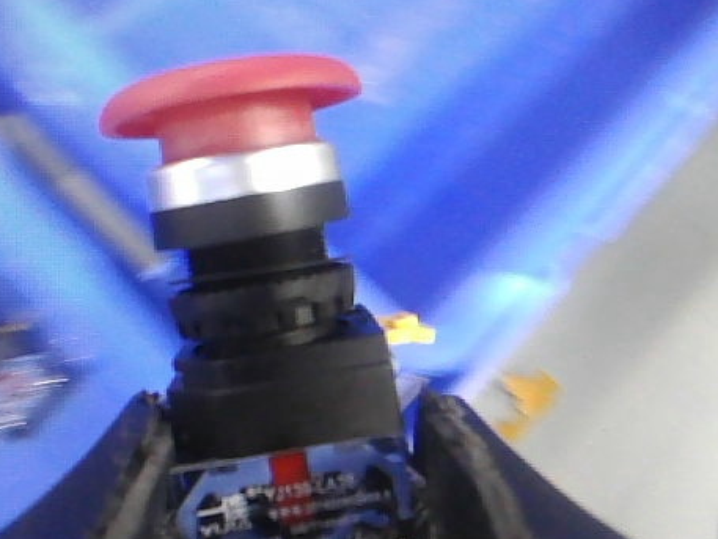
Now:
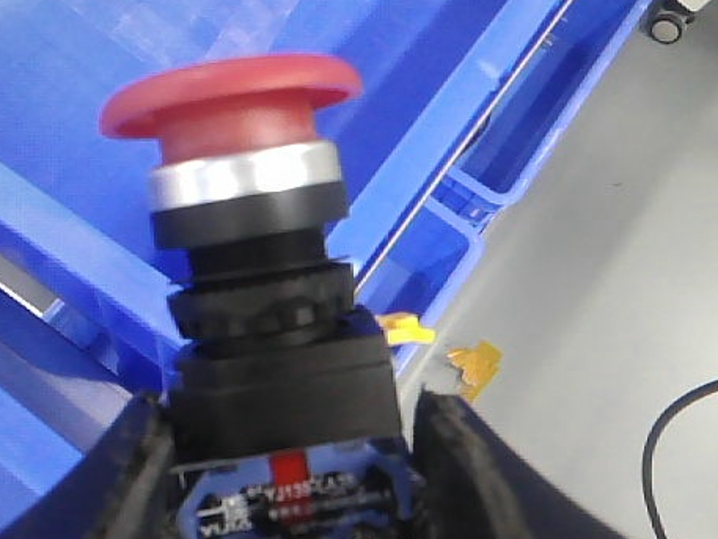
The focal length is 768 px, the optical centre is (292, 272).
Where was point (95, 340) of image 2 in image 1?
hidden
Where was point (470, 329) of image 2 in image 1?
[533, 359]
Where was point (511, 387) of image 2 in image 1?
[568, 424]
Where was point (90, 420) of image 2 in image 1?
hidden
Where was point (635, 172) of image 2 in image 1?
out of view
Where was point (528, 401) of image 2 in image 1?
[584, 441]
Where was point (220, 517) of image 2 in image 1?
moved
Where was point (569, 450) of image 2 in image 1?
[620, 496]
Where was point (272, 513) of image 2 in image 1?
moved
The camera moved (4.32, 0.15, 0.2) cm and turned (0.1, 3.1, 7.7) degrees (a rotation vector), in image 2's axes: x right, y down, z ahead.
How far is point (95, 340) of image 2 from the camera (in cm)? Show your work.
In image 1: hidden, so can't triangulate
Estimated depth ~ 37.8 cm
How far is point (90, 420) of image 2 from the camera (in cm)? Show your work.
In image 1: hidden, so can't triangulate
Estimated depth ~ 29.6 cm
